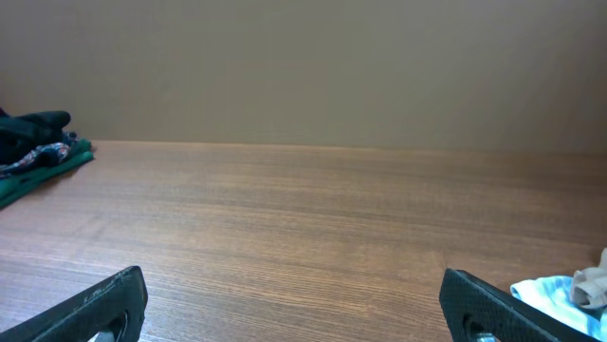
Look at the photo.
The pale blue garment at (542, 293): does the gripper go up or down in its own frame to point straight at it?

Down.

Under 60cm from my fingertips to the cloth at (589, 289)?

Yes.

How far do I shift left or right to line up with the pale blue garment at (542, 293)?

Right: 8.6in.

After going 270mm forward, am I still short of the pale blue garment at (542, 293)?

No.

